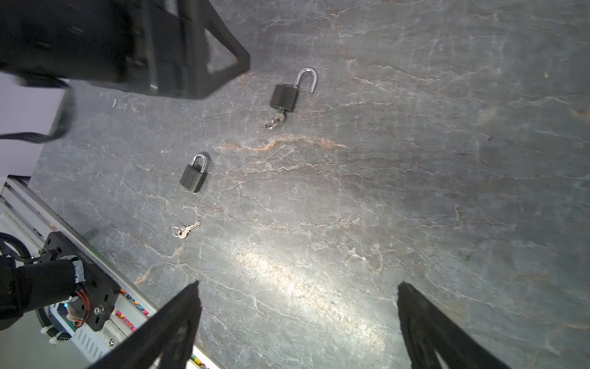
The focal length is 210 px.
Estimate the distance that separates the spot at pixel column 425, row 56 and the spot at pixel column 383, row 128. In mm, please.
89

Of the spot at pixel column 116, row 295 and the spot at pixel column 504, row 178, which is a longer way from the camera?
spot at pixel column 116, row 295

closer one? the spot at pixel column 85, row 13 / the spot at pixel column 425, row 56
spot at pixel column 85, row 13

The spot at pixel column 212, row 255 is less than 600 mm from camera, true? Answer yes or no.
Yes.

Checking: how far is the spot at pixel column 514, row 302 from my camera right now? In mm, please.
189

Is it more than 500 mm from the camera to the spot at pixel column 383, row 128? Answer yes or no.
No.

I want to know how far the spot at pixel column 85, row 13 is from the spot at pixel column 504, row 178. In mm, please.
340

